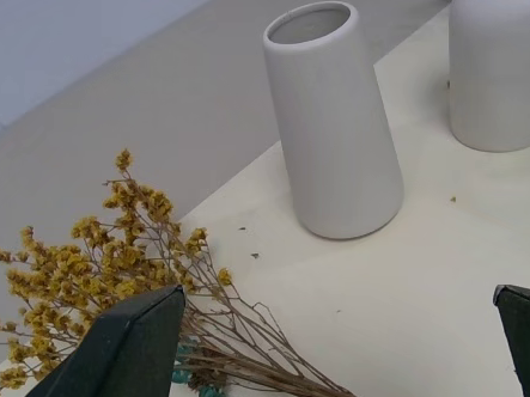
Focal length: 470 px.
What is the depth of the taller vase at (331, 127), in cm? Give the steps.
Real span ~ 14.8 cm
Opposite edges: (301, 7), (358, 235)
Span in pixels = sqrt((358 - 301)**2 + (235 - 7)**2) = 235 px
Distance from the camera = focal length * real span / span in pixels = 470 * 14.8 / 235 = 29.6 cm
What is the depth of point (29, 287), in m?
0.27
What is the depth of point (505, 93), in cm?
32.3
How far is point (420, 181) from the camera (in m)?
0.36
